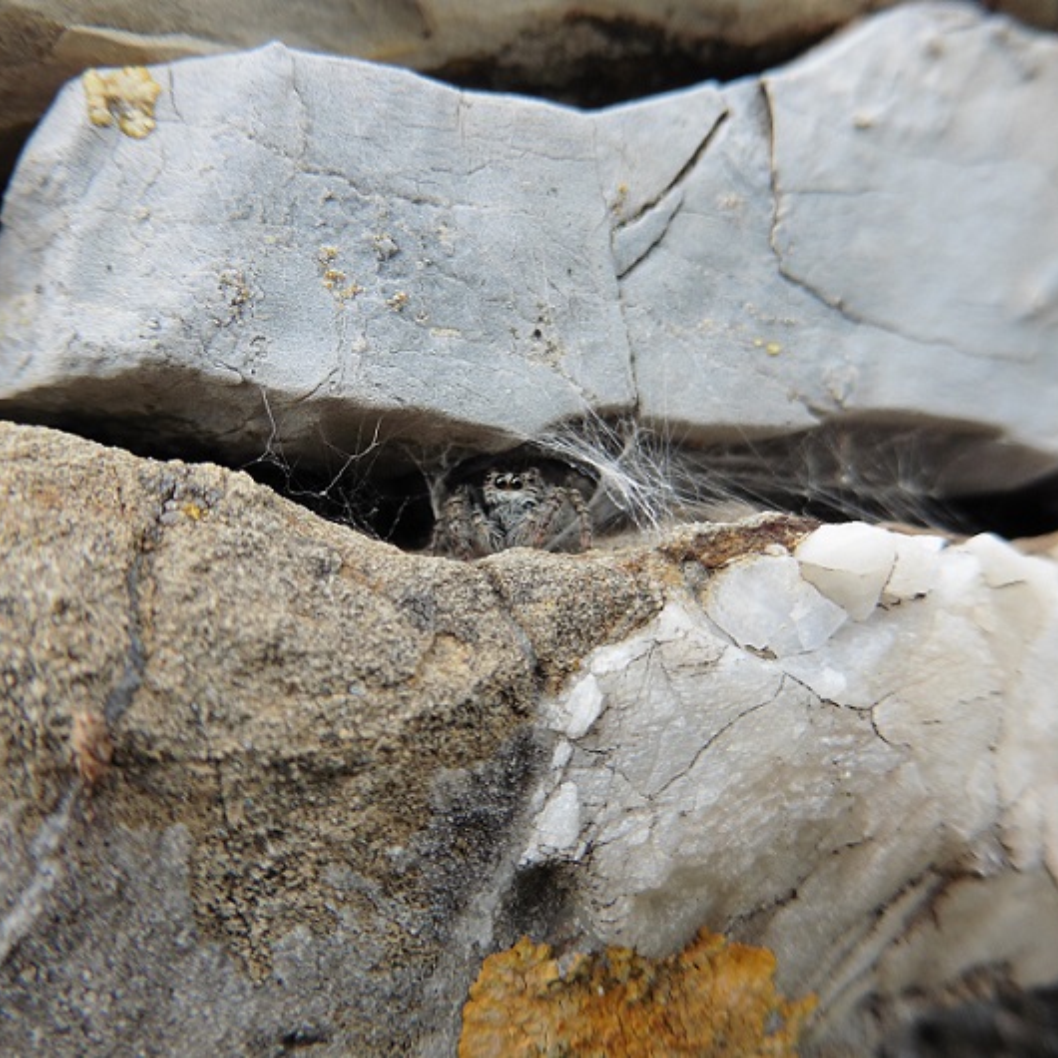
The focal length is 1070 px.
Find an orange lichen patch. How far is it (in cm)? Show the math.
Location: (631, 1003)
Edge pixels: (464, 1011), (815, 1003)
Span in pixels = sqrt((815 - 464)^2 + (1011 - 1003)^2) = 351 px
True span: about 2.0 cm
Depth = focal length * true span / span in pixels = 1070 * 2.0 / 351 = 6.1 cm
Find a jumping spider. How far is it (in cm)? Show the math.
Location: (512, 516)
Edge pixels: (436, 522), (589, 512)
Span in pixels = sqrt((589 - 436)^2 + (522 - 512)^2) = 153 px
True span: about 1.1 cm
Depth = focal length * true span / span in pixels = 1070 * 1.1 / 153 = 7.7 cm
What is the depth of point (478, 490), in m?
0.08
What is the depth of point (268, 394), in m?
0.07
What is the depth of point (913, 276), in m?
0.08
